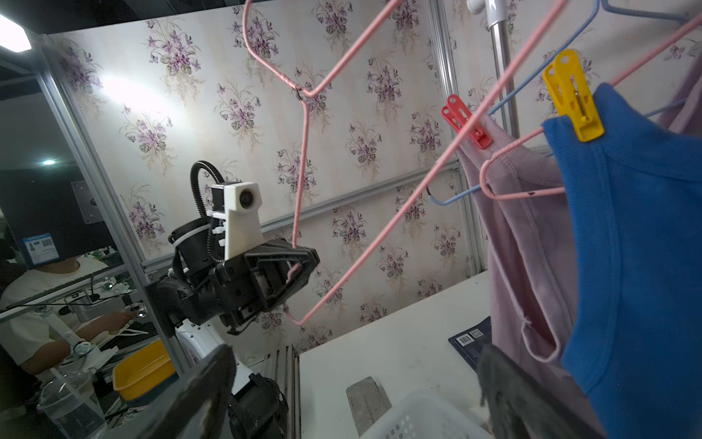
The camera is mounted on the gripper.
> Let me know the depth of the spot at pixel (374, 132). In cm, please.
80.2 centimetres.
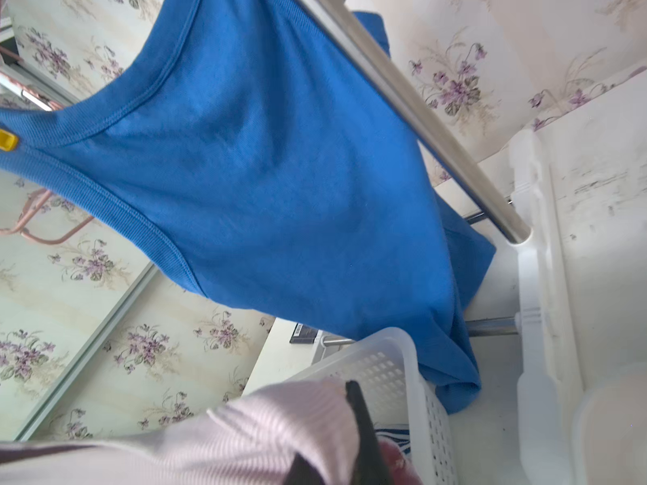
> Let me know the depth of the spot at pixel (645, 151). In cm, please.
26.7 centimetres.
